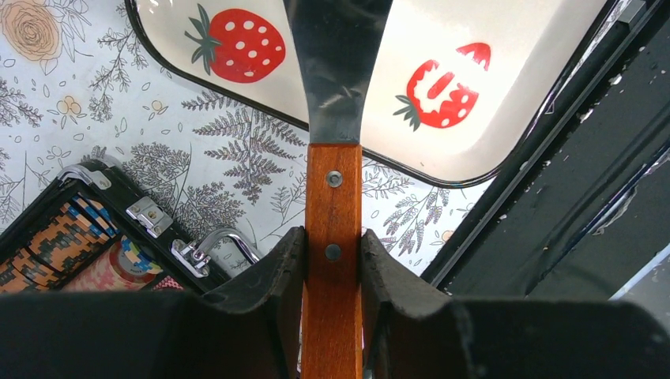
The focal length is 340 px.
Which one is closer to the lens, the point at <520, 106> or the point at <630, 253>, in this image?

point at <520, 106>

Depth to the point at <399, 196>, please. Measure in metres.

0.258

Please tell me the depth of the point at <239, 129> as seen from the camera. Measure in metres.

0.246

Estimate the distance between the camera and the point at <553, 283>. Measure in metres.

0.274

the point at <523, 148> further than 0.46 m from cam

No.

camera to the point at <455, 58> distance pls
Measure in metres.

0.216

